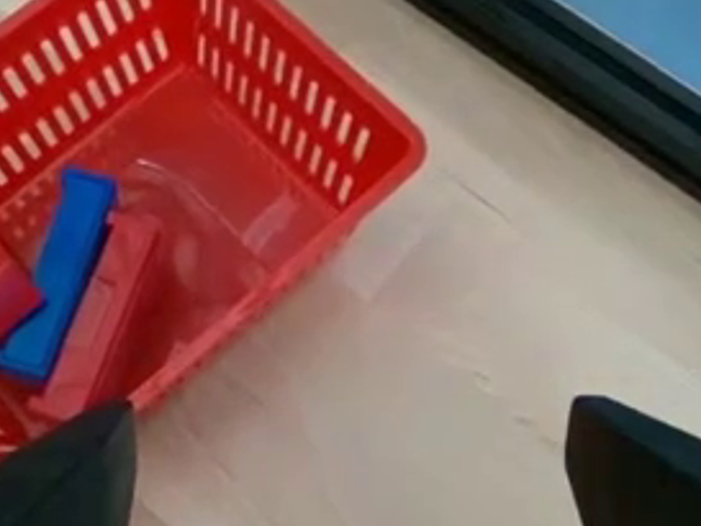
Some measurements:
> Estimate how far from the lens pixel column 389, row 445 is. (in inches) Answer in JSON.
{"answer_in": 10}
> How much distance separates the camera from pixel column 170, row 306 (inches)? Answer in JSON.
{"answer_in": 10}
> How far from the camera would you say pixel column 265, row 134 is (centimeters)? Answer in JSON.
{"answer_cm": 28}
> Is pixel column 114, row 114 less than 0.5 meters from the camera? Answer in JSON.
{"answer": true}
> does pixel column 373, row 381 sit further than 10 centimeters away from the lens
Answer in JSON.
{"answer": true}
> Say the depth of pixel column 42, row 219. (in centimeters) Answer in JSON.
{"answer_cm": 27}
